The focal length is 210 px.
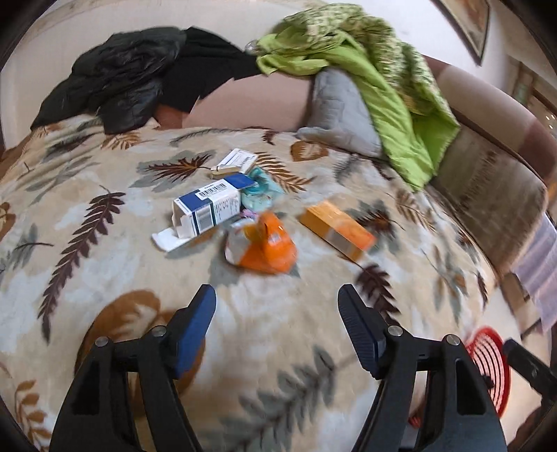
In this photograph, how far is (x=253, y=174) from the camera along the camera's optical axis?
0.318 meters

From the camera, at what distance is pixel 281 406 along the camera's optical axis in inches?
5.28

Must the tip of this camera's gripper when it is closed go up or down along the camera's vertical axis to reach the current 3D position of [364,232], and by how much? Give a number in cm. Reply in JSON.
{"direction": "up", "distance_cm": 3.5}

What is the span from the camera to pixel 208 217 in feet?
0.809

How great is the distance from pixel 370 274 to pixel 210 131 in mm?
483

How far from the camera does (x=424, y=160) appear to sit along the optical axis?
0.581 meters

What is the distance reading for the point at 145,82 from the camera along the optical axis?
14.55 inches

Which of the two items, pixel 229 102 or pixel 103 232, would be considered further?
pixel 229 102

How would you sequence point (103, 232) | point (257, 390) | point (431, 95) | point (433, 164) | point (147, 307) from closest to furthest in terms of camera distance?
point (257, 390), point (147, 307), point (103, 232), point (431, 95), point (433, 164)

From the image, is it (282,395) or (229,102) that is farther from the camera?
(229,102)

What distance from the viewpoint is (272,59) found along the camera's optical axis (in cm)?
51.9

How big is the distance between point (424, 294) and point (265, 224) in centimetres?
26.1

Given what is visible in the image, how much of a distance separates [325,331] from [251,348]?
7.6 cm

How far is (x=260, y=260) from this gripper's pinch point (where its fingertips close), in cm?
8.6

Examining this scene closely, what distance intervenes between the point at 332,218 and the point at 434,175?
0.608 m

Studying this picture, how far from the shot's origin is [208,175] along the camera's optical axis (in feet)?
1.083

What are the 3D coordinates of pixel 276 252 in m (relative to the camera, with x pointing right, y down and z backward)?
(-0.001, 0.020, -0.210)

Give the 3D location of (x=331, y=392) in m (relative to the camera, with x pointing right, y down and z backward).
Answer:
(0.049, 0.146, -0.151)

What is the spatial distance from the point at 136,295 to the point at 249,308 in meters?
0.115

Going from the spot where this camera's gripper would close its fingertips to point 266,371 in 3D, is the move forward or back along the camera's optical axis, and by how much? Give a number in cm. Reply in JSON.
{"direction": "forward", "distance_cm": 2.5}

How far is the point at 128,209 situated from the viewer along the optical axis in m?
0.242

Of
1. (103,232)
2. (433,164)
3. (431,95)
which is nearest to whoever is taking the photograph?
(103,232)

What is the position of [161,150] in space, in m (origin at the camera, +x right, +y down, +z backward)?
(-0.239, -0.168, -0.373)

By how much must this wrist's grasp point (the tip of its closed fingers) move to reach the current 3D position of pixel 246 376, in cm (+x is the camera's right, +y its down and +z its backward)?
(-2.6, 8.6, -1.7)

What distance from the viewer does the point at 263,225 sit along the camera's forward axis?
209 mm

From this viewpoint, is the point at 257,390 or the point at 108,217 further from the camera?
the point at 108,217

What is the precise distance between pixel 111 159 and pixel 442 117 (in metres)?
1.000
